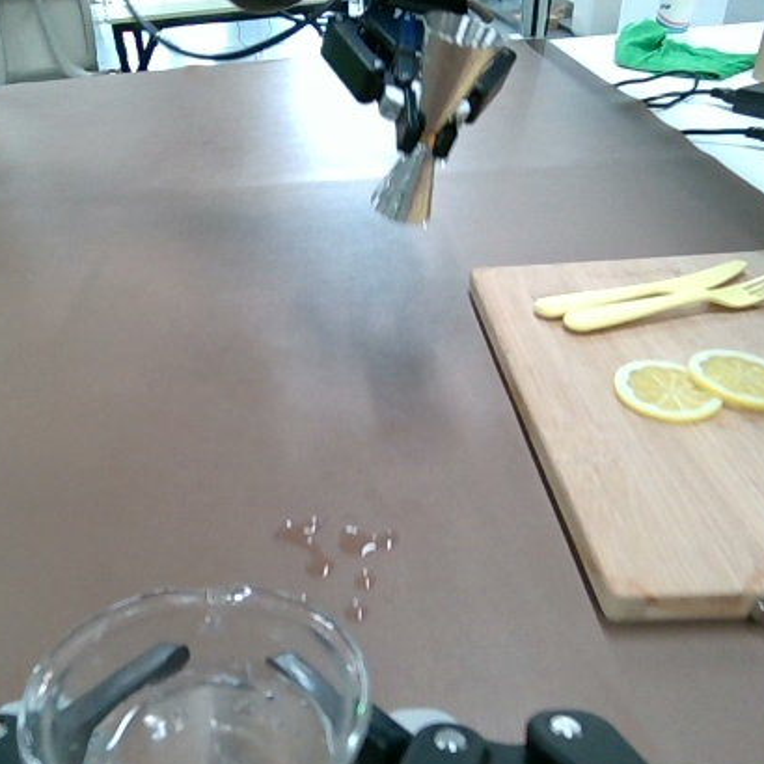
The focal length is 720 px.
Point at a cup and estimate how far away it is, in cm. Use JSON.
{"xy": [196, 718], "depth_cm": 12.8}
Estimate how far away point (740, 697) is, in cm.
28.3
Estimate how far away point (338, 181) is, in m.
0.822
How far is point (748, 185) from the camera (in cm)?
70.9
